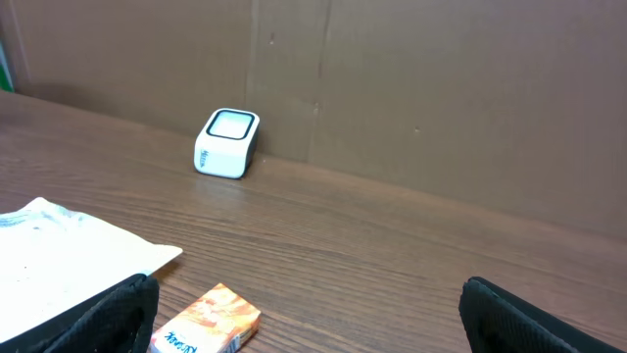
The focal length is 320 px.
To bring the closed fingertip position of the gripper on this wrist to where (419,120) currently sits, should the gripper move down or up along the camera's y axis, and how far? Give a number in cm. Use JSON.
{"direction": "up", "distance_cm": 13.3}

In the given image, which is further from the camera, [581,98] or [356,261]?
[581,98]

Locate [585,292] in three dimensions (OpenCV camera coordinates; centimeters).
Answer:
(35.3, 15.1, 40.5)

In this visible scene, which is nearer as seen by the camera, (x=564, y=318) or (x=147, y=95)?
(x=564, y=318)

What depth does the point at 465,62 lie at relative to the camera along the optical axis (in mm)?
514

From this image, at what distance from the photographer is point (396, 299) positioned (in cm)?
35.0

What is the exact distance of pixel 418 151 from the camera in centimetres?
58.8

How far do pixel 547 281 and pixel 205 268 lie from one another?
0.436m

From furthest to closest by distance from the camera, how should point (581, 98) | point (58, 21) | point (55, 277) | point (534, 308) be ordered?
1. point (58, 21)
2. point (581, 98)
3. point (55, 277)
4. point (534, 308)

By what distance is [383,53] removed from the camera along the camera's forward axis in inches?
21.42

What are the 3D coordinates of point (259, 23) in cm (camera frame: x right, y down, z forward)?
(-9.5, -28.1, 58.5)

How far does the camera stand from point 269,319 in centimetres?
30.5

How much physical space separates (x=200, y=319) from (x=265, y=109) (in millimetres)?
461

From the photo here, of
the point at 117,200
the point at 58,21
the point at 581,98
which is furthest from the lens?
the point at 58,21

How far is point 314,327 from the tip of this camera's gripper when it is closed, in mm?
237

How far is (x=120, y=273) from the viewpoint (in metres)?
0.299

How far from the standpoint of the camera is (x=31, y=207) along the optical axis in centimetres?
38.1

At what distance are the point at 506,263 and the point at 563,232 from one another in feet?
0.638

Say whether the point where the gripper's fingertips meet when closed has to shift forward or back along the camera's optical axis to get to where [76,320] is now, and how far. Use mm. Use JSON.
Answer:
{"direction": "back", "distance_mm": 29}

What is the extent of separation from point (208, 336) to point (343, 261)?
0.632 feet

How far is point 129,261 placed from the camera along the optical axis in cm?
31.4

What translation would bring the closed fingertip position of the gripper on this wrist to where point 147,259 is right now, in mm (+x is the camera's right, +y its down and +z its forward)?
(-165, 50, 225)

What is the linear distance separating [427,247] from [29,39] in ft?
3.248

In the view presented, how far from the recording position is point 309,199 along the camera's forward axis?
523mm

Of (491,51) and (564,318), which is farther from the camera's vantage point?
(491,51)

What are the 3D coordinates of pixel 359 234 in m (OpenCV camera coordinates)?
(0.069, 0.085, 0.452)

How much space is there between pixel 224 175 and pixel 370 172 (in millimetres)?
279
